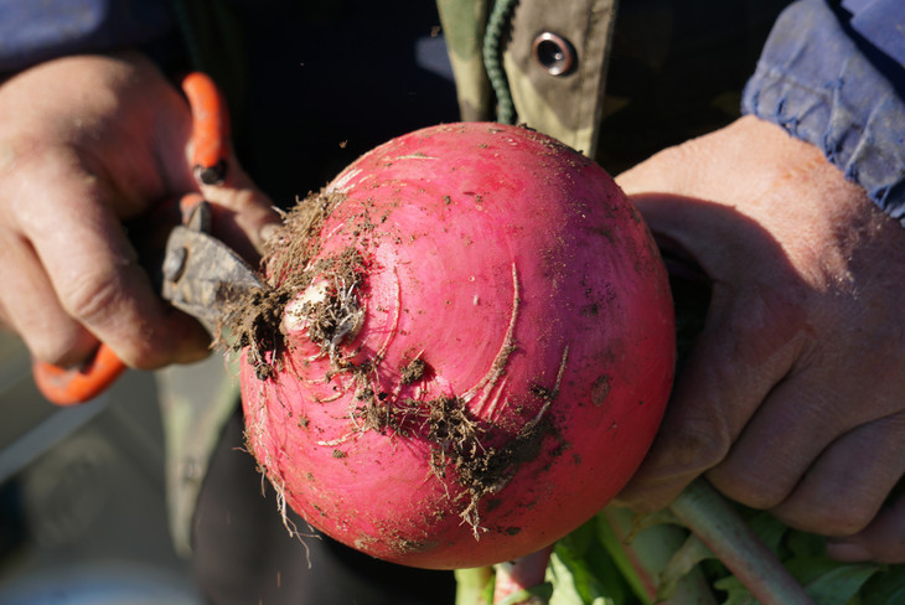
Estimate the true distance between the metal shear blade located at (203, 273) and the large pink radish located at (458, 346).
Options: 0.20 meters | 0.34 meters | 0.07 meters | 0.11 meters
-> 0.11 meters
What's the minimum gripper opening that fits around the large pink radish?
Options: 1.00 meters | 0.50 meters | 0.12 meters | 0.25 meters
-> 0.12 meters
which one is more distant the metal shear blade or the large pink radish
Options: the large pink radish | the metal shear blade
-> the metal shear blade
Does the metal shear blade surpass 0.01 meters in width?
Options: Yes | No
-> Yes
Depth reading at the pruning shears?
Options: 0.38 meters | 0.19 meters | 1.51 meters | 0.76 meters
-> 0.38 meters
